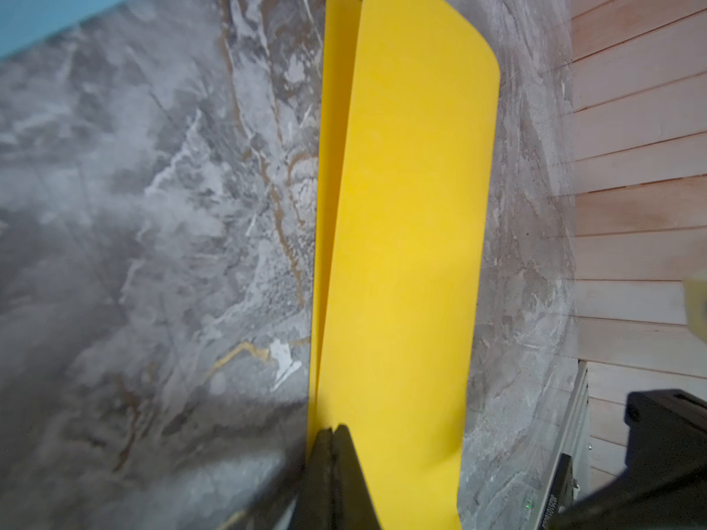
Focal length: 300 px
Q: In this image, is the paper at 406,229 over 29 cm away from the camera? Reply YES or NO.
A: NO.
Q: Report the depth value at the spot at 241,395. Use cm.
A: 7.6 cm.
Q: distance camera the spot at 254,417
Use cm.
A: 7.8 cm.
